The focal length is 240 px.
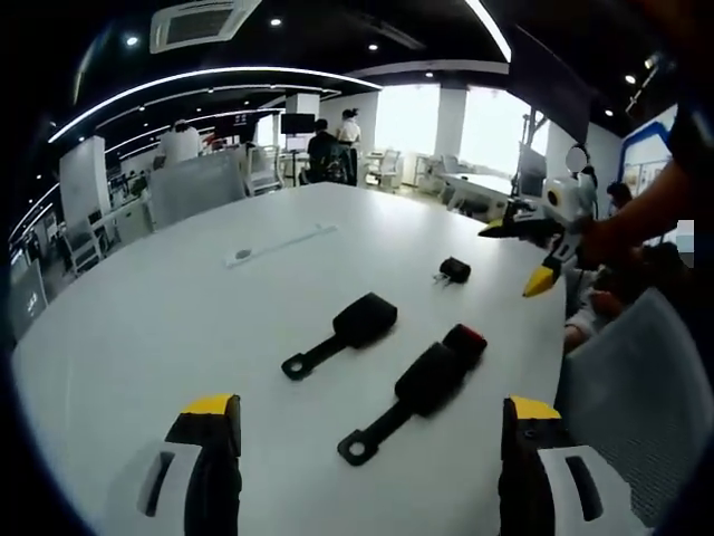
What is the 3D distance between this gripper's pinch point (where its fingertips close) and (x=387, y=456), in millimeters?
117

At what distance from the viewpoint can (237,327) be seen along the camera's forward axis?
0.294 metres

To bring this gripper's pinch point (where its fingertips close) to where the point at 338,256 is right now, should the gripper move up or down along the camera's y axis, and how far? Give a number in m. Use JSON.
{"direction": "up", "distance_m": 0.116}

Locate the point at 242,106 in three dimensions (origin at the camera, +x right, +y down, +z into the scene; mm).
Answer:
(-3635, -5112, 4602)

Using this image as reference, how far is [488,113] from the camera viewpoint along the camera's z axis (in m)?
3.131

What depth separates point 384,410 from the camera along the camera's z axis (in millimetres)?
216

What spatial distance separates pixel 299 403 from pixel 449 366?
0.161m

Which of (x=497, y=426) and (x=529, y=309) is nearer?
(x=497, y=426)

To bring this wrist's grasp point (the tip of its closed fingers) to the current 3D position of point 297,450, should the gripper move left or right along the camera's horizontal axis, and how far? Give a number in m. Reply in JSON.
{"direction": "left", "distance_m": 0.071}

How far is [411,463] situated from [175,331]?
366 millimetres

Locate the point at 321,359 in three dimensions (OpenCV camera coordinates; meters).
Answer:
(-0.056, 0.087, 0.265)

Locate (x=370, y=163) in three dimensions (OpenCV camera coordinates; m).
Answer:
(0.030, -2.350, 4.160)

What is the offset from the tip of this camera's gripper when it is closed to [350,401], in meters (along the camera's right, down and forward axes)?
(-0.023, 0.062, 0.108)

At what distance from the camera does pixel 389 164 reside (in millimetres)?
3986

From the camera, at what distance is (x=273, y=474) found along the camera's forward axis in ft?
0.491

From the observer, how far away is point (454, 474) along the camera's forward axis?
0.515ft

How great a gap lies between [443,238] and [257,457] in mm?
587

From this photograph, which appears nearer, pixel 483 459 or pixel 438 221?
pixel 483 459

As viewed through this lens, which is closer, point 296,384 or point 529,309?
point 296,384

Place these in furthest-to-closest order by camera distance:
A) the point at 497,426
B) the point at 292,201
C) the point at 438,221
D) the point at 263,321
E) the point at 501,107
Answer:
the point at 501,107
the point at 292,201
the point at 438,221
the point at 263,321
the point at 497,426

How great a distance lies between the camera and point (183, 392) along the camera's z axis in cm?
19.7

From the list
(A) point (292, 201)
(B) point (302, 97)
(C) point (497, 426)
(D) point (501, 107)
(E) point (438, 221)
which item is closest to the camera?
(C) point (497, 426)

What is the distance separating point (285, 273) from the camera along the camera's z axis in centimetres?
41.2

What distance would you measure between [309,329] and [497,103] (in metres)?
4.949

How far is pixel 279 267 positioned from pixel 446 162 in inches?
103.18

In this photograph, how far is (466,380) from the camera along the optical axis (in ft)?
0.809

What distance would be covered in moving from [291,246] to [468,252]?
40.7 centimetres
